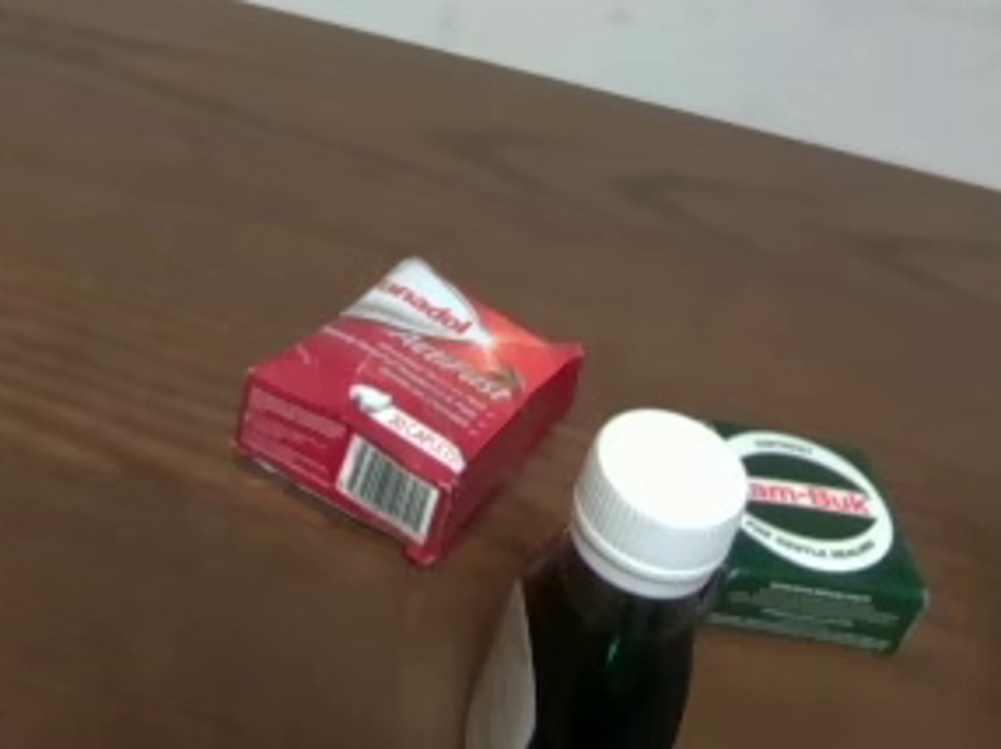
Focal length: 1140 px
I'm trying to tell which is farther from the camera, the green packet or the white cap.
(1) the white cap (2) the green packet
(2)

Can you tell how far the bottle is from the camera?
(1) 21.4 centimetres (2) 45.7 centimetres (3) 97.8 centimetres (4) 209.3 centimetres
(1)

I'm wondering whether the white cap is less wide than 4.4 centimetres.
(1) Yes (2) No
(1)

